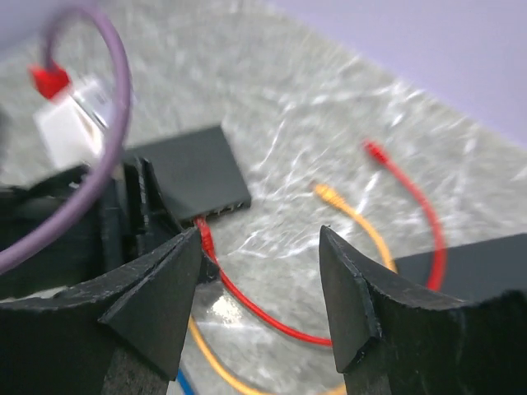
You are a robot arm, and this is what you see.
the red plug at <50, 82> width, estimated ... 0.02 meters
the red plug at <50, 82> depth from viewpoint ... 0.21 meters
